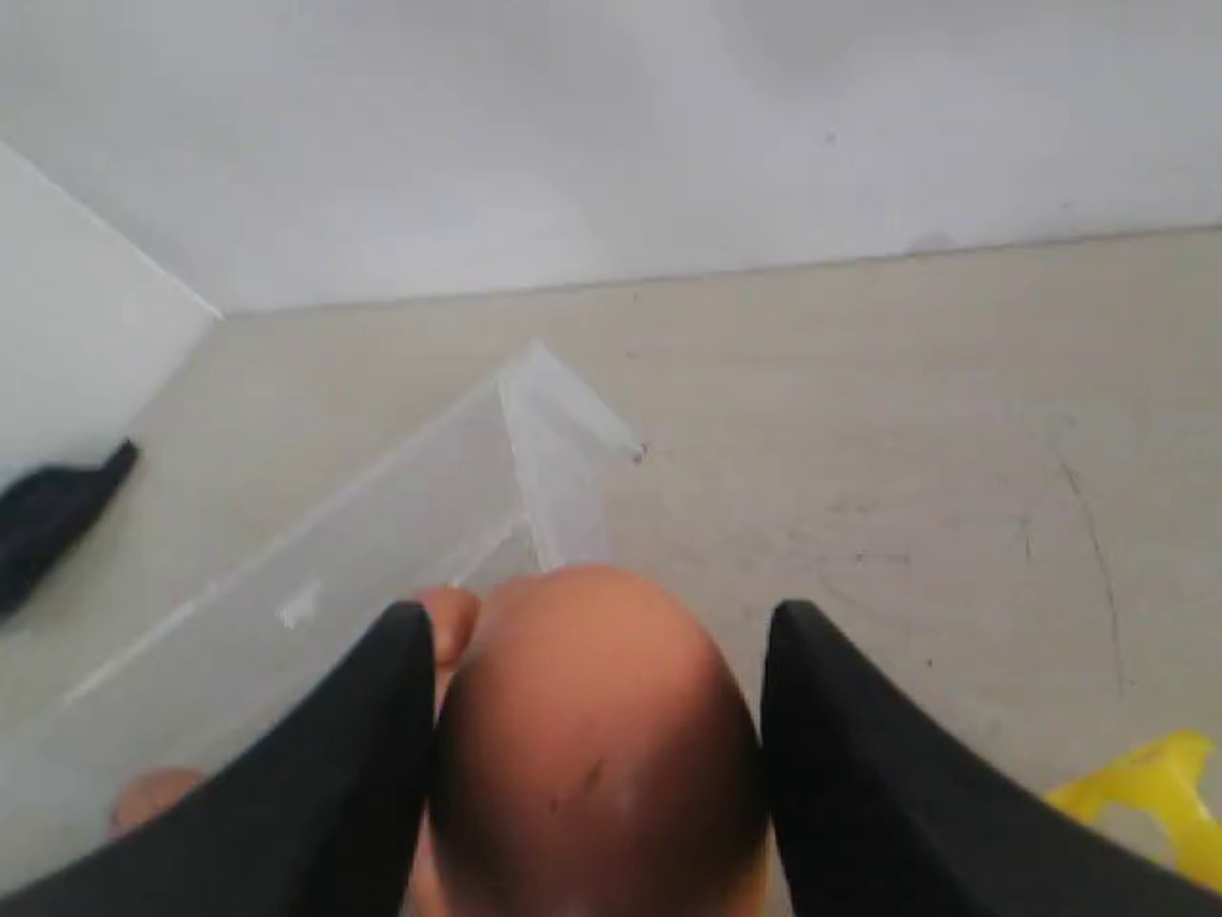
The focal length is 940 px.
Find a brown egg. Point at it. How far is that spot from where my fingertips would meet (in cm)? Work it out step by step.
Where the fingertips would meet: pixel (604, 667), depth ≈ 12.0 cm
Brown egg: pixel (596, 784), depth ≈ 9.8 cm
Forward = object depth - fingertip depth = 9.8 - 12.0 = -2.2 cm
Right of the fingertips ≈ -0.1 cm
Down from the fingertips ≈ 0.6 cm
Straight-line distance = √(forward² + right² + down²) = √((-2.2)² + (-0.1)² + 0.6²) = 2.3 cm
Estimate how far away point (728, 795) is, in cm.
10.5
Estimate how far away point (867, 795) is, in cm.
8.4
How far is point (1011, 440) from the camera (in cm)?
30.2
